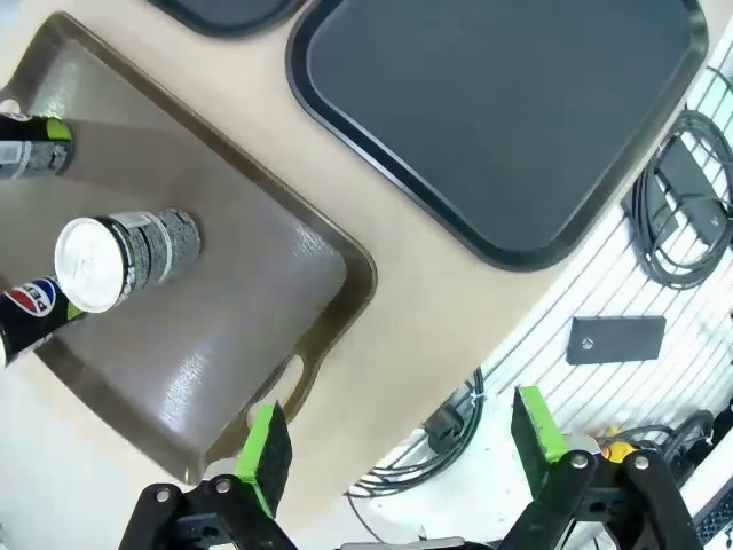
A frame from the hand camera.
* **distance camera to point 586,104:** 27.6 cm
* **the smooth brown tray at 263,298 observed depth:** 31.7 cm
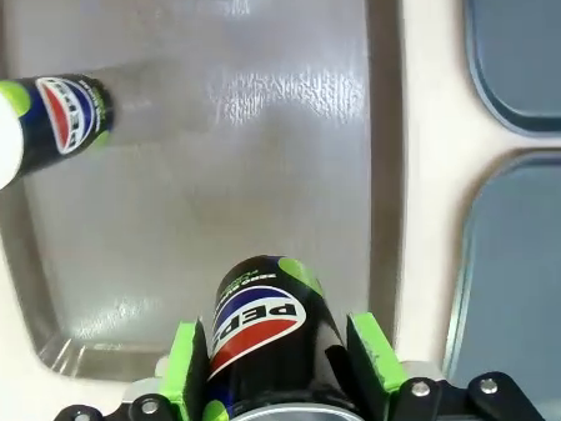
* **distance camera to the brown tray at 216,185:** 30.2 cm
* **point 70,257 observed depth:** 32.0 cm
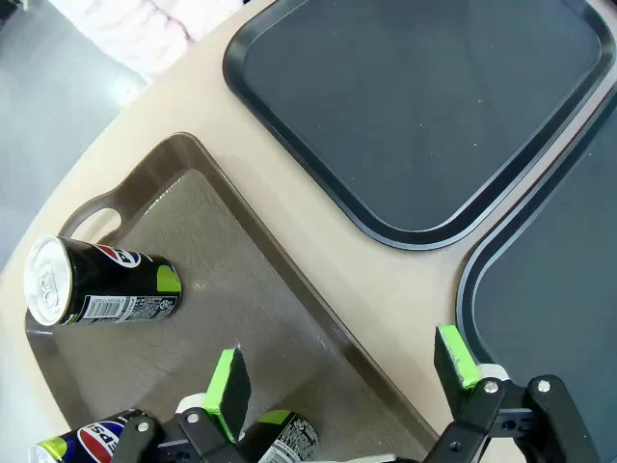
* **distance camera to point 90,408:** 27.3 cm
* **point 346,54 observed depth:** 26.3 cm
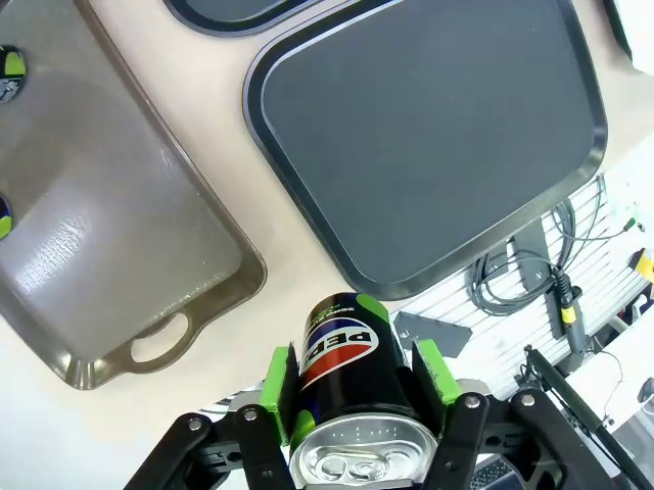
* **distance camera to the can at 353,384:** 11.1 cm
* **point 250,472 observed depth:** 7.6 cm
